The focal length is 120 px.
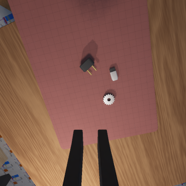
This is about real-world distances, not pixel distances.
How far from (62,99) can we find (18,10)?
27.0cm

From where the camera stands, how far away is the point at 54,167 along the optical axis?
1.537 ft

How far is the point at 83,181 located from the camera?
49.1 cm

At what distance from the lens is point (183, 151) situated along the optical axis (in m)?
0.46

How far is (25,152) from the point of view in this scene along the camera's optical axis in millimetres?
446

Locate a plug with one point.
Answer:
[87,65]

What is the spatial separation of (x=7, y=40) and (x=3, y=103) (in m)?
0.20

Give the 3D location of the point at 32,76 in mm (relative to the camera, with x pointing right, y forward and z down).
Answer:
(-186, 366, -50)

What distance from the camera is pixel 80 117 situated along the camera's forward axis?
40.8cm

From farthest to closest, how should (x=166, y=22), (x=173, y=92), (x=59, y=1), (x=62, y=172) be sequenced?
1. (x=62, y=172)
2. (x=173, y=92)
3. (x=166, y=22)
4. (x=59, y=1)

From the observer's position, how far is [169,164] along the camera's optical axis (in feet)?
1.55

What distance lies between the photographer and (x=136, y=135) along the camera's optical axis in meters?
0.43

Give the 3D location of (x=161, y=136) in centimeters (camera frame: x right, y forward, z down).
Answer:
(24.4, 43.7, 15.8)

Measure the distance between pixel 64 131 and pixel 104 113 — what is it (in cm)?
15.4

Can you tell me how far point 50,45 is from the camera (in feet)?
1.12

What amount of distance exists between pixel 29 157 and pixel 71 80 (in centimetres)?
34.1

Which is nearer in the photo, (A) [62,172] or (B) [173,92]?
(B) [173,92]

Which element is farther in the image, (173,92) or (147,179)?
(147,179)

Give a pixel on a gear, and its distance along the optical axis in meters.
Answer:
(107, 97), 0.379 meters
